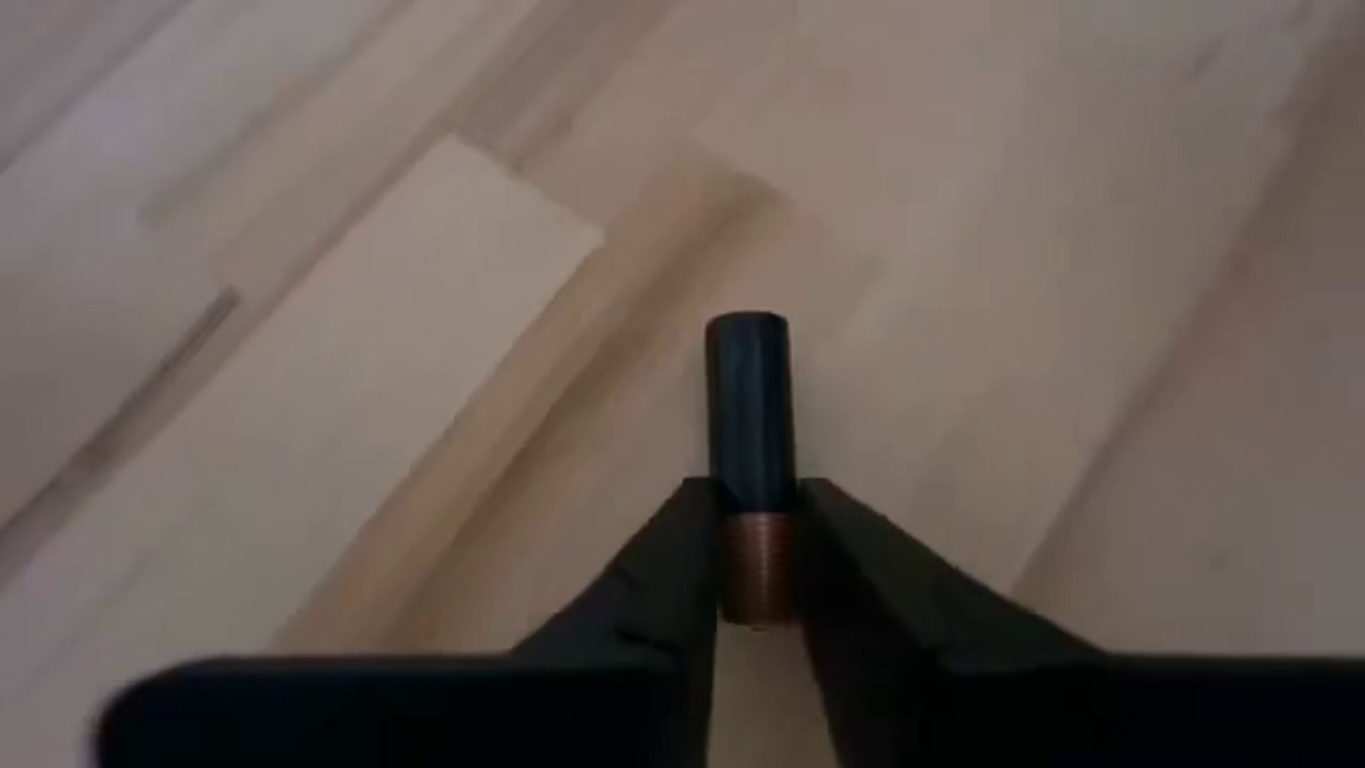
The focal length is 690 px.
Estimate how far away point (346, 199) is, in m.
0.135
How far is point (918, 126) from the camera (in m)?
0.134
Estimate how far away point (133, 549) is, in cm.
11.9
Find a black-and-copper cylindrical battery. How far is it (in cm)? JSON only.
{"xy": [747, 333], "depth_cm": 10.8}
